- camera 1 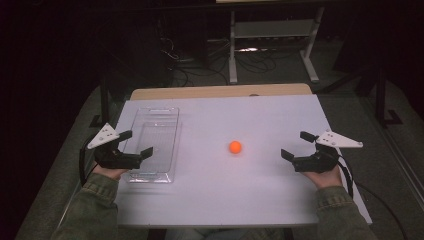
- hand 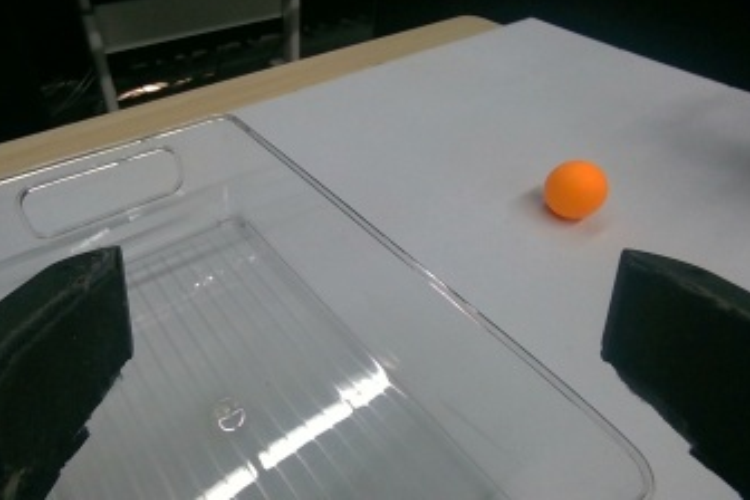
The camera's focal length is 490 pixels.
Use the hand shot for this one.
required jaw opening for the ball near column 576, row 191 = 4.4 cm.
